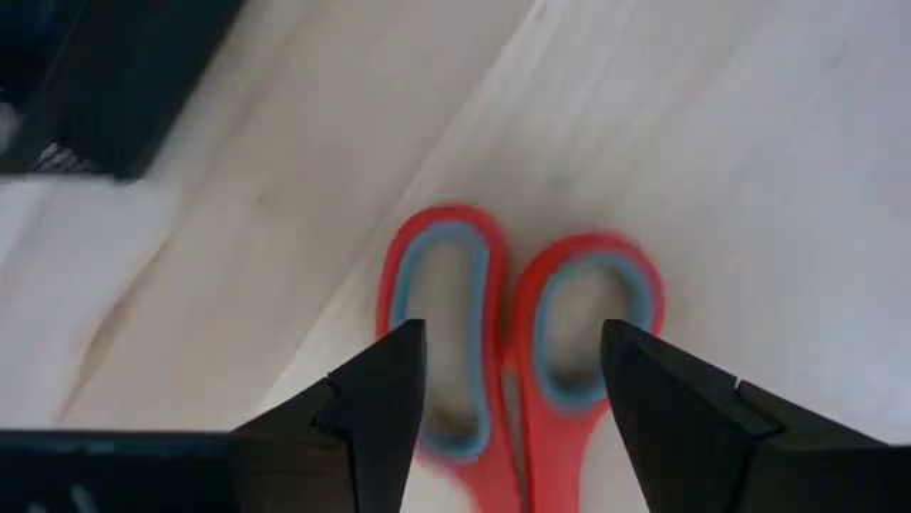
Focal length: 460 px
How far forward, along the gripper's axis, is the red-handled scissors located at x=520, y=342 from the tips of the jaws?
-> 11 mm
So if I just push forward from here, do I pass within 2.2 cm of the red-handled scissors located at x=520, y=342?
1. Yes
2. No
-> 1
